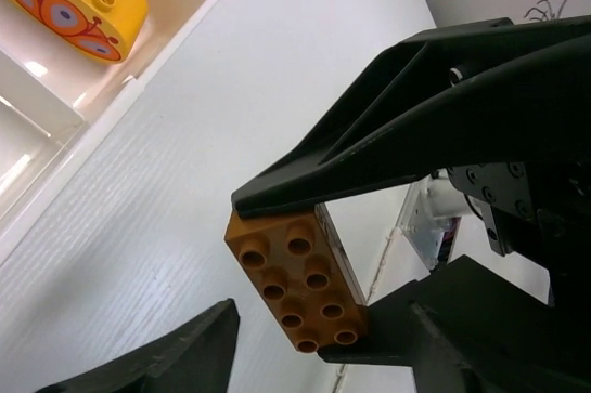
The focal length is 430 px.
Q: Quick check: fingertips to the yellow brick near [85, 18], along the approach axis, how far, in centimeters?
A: Approximately 14.4 centimeters
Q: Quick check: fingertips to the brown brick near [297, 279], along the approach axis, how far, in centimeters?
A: Approximately 0.7 centimeters
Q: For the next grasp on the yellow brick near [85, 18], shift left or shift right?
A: Left
